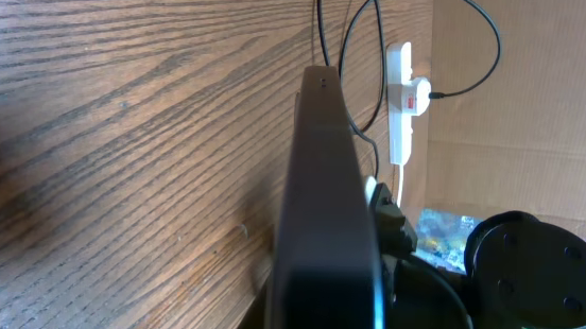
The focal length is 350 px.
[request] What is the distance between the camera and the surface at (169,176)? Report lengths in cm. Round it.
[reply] 20 cm
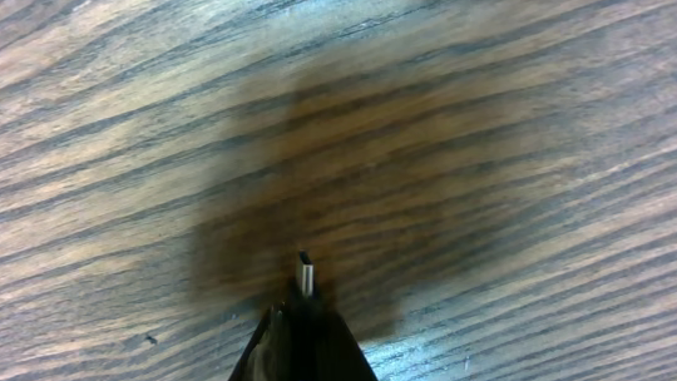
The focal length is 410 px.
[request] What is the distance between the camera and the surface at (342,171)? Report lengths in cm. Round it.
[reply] 9 cm
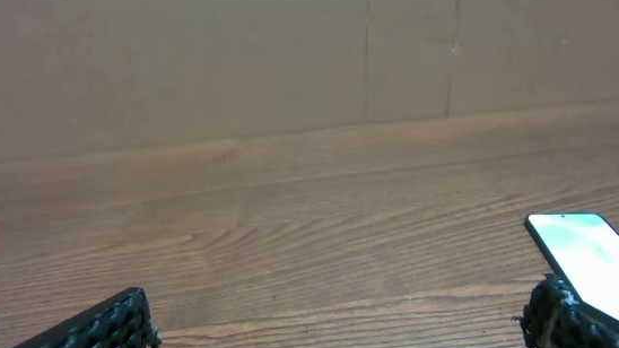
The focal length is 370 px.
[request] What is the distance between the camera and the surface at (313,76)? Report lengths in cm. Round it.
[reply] 59 cm
